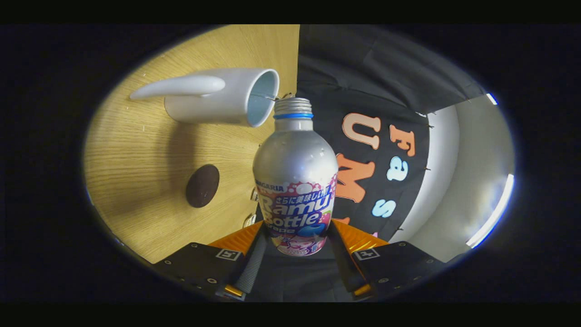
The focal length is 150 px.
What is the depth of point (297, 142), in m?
0.088
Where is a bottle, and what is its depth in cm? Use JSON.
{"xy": [295, 167], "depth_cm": 8.4}
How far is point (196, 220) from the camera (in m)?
0.213
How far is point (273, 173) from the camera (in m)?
0.087
